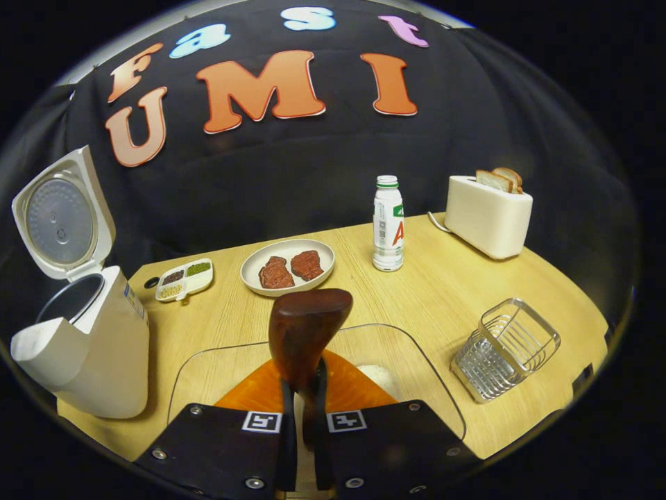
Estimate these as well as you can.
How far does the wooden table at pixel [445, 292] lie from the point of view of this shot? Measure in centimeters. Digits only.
36.1

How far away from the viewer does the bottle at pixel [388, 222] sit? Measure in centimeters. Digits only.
39.0

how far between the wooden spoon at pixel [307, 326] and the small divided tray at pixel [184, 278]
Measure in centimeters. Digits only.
54.2

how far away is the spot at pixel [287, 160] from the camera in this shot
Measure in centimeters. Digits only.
59.3

